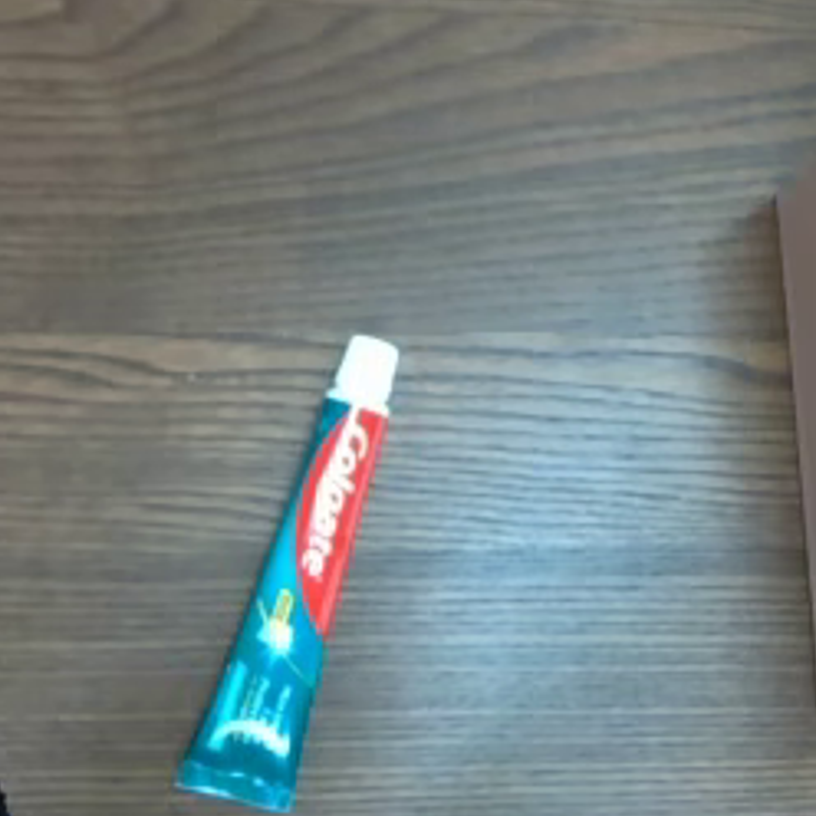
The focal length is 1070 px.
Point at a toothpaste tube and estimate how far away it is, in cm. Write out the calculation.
Location: (251, 735)
Opposite edges: (232, 798), (342, 357)
Apparent size = √((342 - 232)² + (798 - 357)²) = 455 px
Physical size ≈ 13.7 cm
Depth = focal length · physical size / apparent size = 1070 · 13.7 / 455 = 32.2 cm
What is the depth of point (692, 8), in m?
0.399
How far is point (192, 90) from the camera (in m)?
0.362
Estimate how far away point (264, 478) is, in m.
0.341
